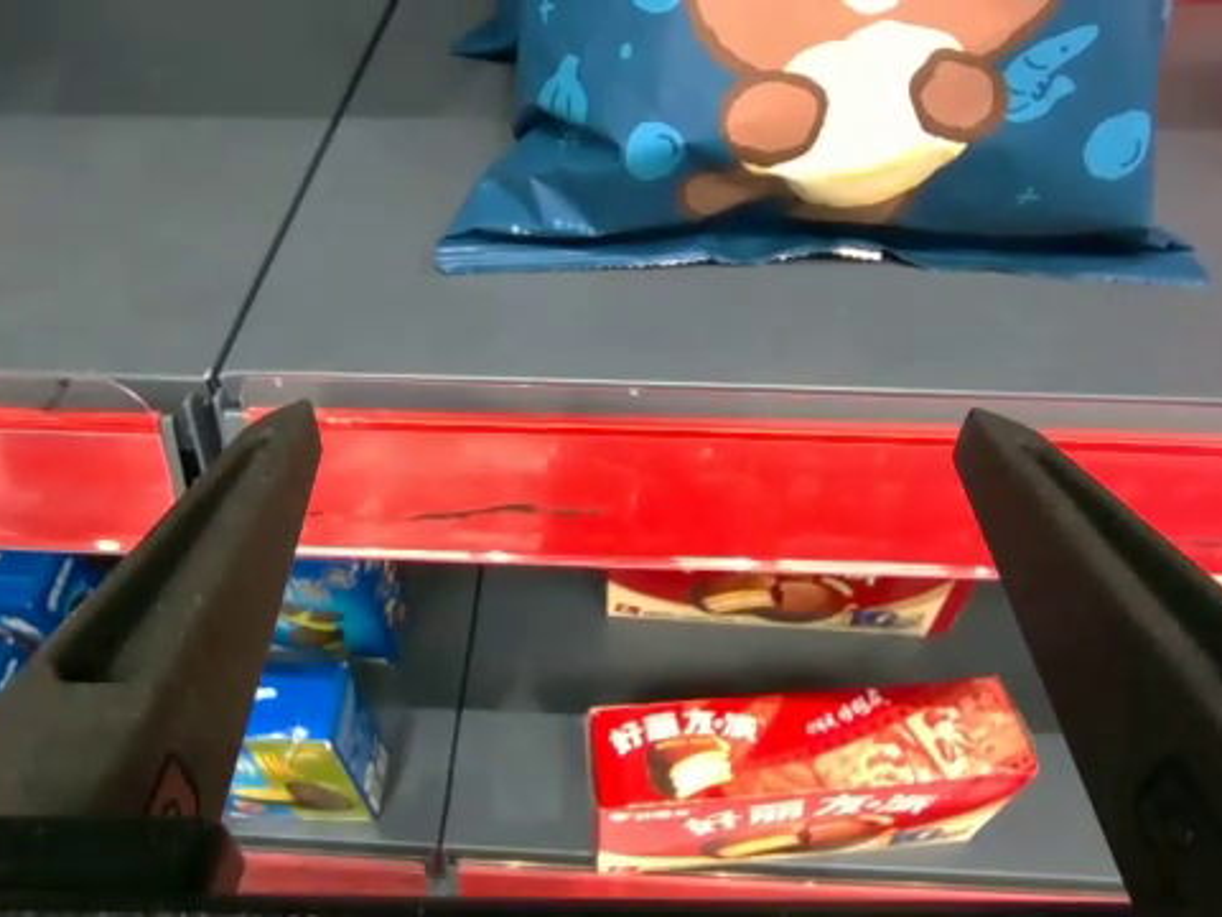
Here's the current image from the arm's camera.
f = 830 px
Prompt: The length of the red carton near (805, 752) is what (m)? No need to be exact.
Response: 0.25 metres

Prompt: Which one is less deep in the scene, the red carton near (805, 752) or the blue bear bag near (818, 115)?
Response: The blue bear bag

